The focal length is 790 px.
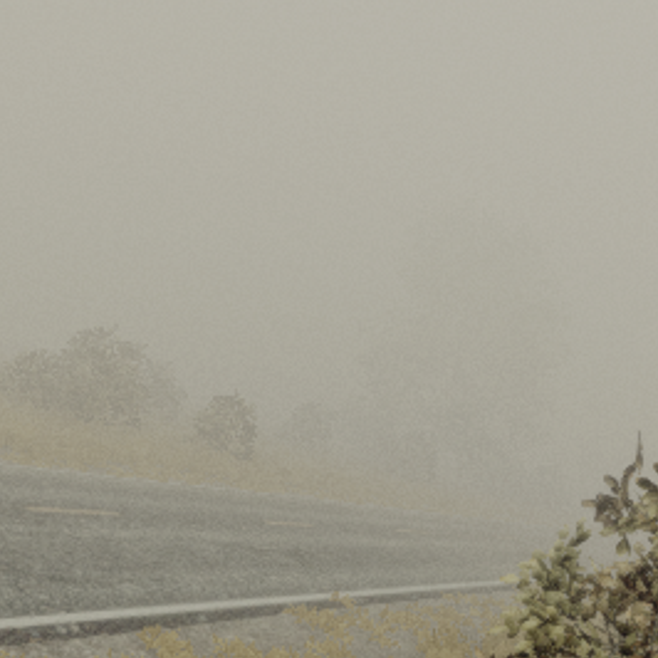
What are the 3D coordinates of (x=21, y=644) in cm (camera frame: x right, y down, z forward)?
(-288, 301, 731)

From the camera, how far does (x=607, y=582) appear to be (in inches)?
239

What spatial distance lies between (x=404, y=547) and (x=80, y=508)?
336 inches

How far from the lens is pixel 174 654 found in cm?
799

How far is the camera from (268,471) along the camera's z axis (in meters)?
27.2

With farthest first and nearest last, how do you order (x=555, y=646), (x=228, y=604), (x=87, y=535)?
(x=87, y=535)
(x=228, y=604)
(x=555, y=646)

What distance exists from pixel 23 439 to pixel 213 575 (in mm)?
9133

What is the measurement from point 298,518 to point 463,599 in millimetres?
4666

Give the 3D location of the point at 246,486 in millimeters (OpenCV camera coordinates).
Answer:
(-2392, 4780, 23076)

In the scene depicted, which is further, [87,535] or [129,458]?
[129,458]

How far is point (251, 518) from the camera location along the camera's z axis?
16.5m

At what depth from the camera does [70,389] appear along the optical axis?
90.5 ft

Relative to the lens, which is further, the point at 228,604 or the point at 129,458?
the point at 129,458

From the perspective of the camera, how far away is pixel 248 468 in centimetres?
2480

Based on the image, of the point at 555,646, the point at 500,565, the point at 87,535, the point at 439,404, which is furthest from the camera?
the point at 439,404

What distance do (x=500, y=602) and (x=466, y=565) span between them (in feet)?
10.1

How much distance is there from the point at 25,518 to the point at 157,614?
10.7 feet

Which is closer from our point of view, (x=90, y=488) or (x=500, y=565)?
(x=90, y=488)

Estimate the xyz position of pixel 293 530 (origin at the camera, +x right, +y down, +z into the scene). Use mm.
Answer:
(-731, 4380, 16468)
